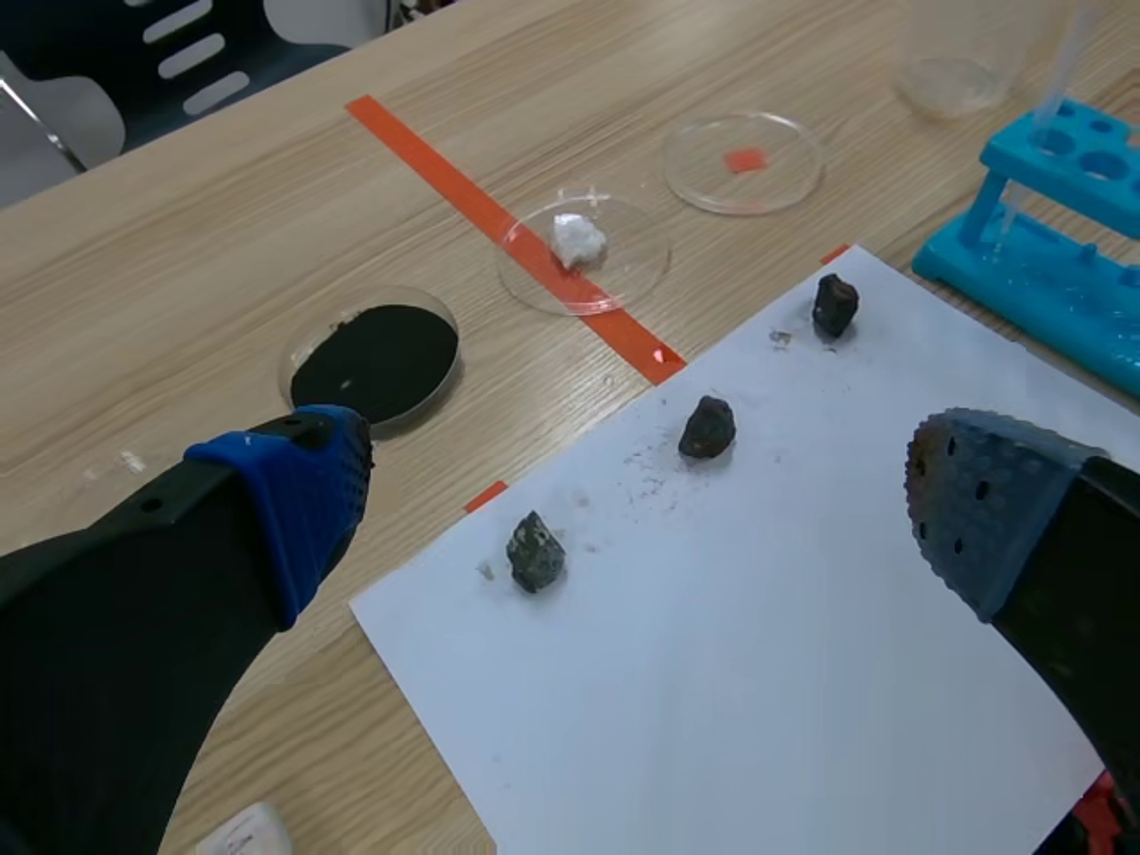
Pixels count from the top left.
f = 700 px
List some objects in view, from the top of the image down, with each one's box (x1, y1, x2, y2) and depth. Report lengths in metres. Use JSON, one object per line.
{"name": "black chair", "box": [0, 0, 347, 151], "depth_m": 0.912}
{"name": "clear plastic cup", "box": [896, 0, 1054, 118], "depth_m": 0.394}
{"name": "plastic pipette", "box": [994, 0, 1097, 253], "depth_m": 0.253}
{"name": "orange tape strip", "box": [346, 96, 686, 385], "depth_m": 0.339}
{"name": "blue test tube rack", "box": [912, 100, 1140, 397], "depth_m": 0.311}
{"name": "petri dish", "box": [663, 112, 823, 216], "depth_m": 0.407}
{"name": "petri dish", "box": [495, 189, 670, 315], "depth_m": 0.371}
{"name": "white rock", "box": [552, 214, 607, 271], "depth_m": 0.363}
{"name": "white paper sheet", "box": [353, 249, 1140, 855], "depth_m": 0.260}
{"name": "dark rock", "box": [812, 274, 859, 337], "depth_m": 0.317}
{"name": "petri dish", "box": [278, 287, 461, 440], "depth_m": 0.345}
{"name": "dark rock", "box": [679, 395, 736, 460], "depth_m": 0.289}
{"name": "dark rock", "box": [506, 511, 565, 593], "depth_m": 0.261}

